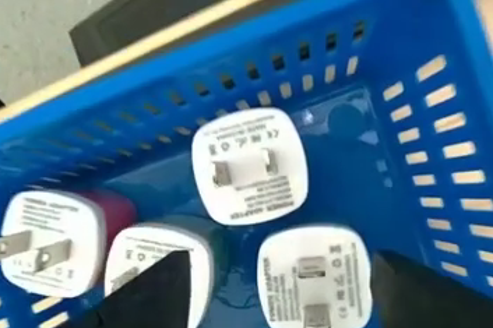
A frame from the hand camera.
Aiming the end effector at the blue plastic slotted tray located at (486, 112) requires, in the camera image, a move up.
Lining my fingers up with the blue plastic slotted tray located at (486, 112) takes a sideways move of 4.1 centimetres to the right.
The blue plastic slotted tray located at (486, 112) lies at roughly 9.2 centimetres from the camera.
